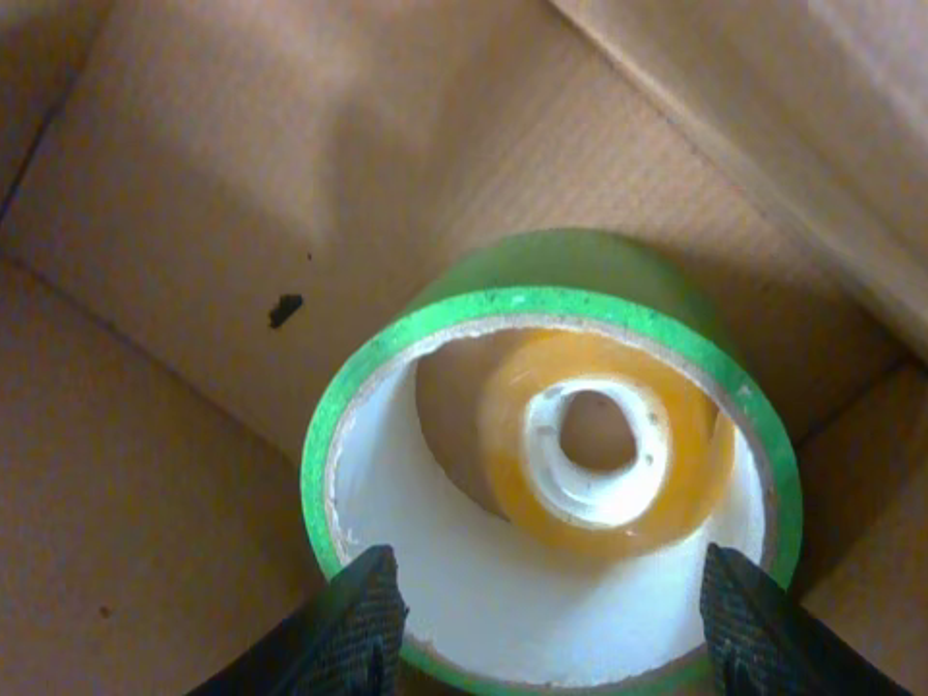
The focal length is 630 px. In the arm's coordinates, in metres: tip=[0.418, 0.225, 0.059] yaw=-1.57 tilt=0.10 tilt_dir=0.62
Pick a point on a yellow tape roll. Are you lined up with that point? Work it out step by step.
Yellow tape roll: pixel (613, 513)
Where the gripper would land: (571, 399)
Gap right in the image: about 0.011 m
Gap up in the image: about -0.028 m
Image right, in the arm's axes = (cos(yaw), sin(yaw)) = (cos(-1.57), sin(-1.57)) = (0.001, -1.000)
Image up, in the arm's axes = (-sin(yaw), cos(yaw)) = (1.000, 0.001)
Move = gap right * image right + gap up * image up = 0.011 * (0.001, -1.000) + (-0.028) * (1.000, 0.001) = (-0.028, -0.011) m
Target = tip + move = (0.418, 0.225) + (-0.028, -0.011) = (0.390, 0.214) m
Distance to move = sqrt((-0.028)^2 + (-0.011)^2) = 0.030 m
Lined up (within 0.02 m)? 0.030 >= 0.02, so no
